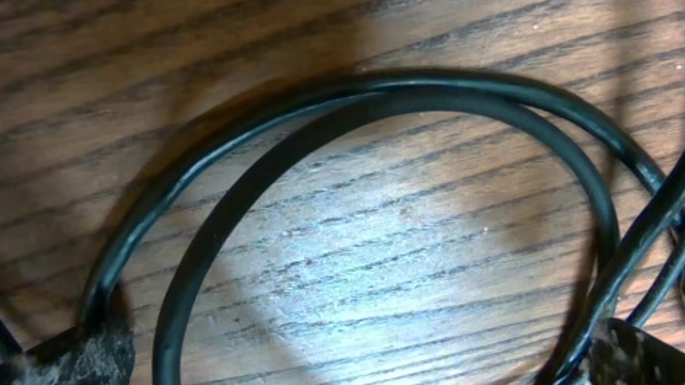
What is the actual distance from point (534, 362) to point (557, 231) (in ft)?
0.141

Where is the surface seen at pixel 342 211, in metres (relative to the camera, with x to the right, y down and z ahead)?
(0.000, 0.004, 0.096)

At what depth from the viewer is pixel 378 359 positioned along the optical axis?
119 millimetres

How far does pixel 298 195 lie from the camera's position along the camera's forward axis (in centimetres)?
9.3

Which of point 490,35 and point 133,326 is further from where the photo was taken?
point 133,326

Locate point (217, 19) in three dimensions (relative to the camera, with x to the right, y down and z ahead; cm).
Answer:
(-2.0, -2.8, 7.6)

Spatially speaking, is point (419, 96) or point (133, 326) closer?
point (419, 96)

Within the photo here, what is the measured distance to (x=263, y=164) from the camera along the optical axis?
0.088 metres

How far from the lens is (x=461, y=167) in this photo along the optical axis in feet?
0.310

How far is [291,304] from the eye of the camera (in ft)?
0.350

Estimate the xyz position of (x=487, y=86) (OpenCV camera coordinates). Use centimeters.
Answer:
(2.7, -1.9, 8.4)

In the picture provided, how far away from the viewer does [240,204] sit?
0.091 metres

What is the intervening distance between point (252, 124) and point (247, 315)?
46 millimetres

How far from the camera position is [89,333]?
8.5 cm

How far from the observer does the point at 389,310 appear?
0.111 m

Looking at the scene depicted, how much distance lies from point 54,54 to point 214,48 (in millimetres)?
25

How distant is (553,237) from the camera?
0.348 feet

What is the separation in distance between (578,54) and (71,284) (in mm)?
108

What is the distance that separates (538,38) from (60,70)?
8.2 centimetres

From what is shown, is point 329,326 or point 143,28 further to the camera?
point 329,326
